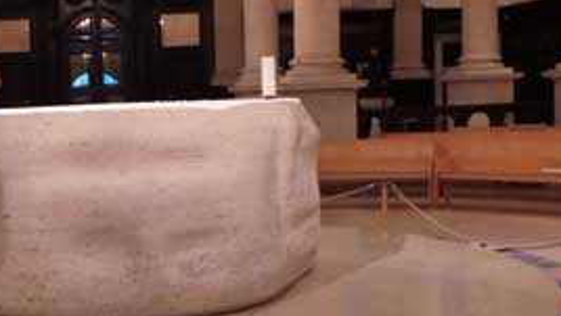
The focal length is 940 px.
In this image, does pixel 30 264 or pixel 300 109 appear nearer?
pixel 30 264

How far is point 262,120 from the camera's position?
5576 mm

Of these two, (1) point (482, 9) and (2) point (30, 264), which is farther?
(1) point (482, 9)

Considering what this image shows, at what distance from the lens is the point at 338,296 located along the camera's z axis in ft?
19.7

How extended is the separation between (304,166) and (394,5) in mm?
18506

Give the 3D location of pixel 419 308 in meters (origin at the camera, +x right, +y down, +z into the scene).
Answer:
(0.82, 0.90, 5.71)

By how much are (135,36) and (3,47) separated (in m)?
3.13

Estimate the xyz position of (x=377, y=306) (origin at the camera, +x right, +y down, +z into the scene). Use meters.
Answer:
(0.58, 0.90, 5.74)

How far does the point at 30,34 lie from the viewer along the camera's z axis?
70.8 feet

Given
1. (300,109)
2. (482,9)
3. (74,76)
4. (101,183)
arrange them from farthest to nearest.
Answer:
(74,76)
(482,9)
(300,109)
(101,183)

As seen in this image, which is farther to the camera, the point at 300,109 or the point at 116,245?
the point at 300,109

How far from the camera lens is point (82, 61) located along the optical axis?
2208 cm

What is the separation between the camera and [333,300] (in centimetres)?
589

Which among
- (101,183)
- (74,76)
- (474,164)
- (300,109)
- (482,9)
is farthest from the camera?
(74,76)

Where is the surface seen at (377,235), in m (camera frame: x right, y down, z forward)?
(0.83, 0.68, 8.32)

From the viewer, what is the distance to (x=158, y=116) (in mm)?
5194

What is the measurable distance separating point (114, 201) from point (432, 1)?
68.9 ft

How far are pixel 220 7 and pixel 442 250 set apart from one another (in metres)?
15.4

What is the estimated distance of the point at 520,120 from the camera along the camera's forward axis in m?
22.0

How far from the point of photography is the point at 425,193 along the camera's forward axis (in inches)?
518

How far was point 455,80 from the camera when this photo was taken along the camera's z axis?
55.1 feet

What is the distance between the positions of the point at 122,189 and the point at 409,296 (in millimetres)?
2029

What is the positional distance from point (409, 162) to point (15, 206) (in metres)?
7.32
